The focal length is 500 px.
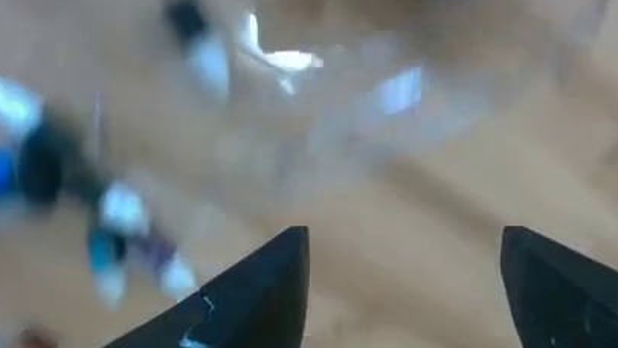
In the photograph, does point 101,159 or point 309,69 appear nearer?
point 309,69

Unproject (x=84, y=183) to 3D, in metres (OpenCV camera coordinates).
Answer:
(-0.115, 0.005, 0.274)

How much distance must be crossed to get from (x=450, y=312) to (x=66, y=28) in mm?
269

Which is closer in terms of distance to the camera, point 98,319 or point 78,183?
point 78,183

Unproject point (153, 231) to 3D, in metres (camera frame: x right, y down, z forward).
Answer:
(-0.087, 0.033, 0.297)

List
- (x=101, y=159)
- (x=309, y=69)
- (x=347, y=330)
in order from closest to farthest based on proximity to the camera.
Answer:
(x=309, y=69) < (x=101, y=159) < (x=347, y=330)

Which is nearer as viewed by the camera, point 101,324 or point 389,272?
point 389,272

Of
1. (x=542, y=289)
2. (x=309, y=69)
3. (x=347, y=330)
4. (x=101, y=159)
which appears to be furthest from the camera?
(x=347, y=330)

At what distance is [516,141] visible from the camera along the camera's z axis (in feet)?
0.86

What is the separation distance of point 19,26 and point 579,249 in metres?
0.33

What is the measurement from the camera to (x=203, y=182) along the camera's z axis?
287mm

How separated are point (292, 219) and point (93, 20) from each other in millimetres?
143

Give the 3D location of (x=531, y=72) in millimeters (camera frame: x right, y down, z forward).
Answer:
(117, -53, 247)

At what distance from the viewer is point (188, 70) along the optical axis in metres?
0.26

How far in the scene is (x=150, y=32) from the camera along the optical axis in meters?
0.26

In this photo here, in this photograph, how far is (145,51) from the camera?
0.26 m

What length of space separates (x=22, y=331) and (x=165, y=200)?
0.456ft

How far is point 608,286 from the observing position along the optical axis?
0.07m

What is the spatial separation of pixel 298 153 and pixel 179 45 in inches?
3.20

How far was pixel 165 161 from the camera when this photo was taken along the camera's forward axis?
283 mm

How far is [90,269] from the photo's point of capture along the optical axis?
316 mm

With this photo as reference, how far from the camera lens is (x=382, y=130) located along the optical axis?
26.7 cm

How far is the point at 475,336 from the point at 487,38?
19.3 cm
